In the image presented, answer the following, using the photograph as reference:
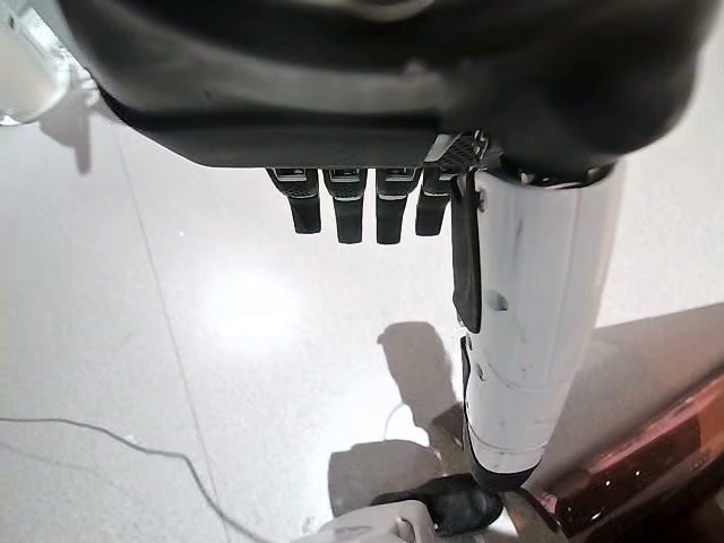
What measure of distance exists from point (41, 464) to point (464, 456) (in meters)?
0.601

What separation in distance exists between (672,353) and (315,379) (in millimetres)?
477

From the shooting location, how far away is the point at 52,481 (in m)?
0.516

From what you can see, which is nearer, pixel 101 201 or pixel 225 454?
pixel 225 454

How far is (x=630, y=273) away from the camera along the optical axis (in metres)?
0.515

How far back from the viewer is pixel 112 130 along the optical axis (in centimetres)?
76.4

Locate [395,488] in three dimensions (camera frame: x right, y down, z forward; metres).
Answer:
(0.030, 0.281, 0.465)

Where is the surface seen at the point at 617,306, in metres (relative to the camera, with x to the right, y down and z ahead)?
(0.337, 0.054, 0.502)

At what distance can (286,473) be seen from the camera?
0.487 m

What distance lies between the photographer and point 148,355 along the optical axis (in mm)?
569

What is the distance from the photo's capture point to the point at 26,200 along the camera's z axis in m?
0.711

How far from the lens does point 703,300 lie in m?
0.487

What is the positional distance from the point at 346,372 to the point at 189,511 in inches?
10.60

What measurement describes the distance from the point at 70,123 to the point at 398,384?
872 millimetres

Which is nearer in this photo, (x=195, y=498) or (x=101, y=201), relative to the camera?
(x=195, y=498)

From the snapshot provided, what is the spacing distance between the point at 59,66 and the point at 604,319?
120.9cm

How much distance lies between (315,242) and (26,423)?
0.513 metres

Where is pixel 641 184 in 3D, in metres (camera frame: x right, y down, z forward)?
(0.413, -0.125, 0.558)

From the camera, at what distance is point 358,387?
518mm

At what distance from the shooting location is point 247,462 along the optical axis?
19.58 inches
